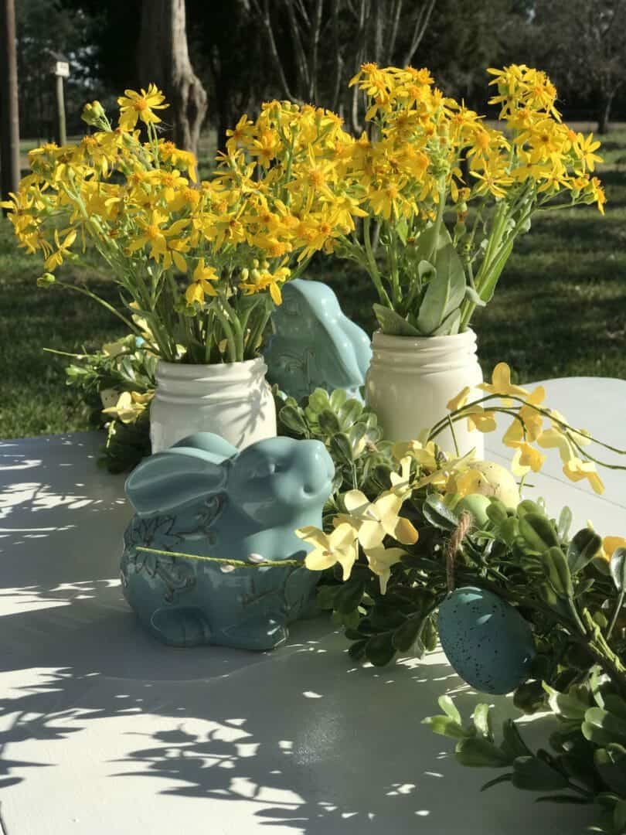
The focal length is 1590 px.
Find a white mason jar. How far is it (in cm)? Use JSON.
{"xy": [423, 385], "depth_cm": 109.3}
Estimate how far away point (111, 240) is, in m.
1.016
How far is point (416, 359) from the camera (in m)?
1.087
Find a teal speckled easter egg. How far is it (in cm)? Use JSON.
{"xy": [486, 639], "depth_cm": 85.7}
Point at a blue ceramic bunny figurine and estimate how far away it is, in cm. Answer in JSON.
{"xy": [226, 528], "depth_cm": 94.2}
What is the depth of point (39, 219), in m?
1.048
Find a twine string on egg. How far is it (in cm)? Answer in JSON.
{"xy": [456, 546], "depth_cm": 85.6}
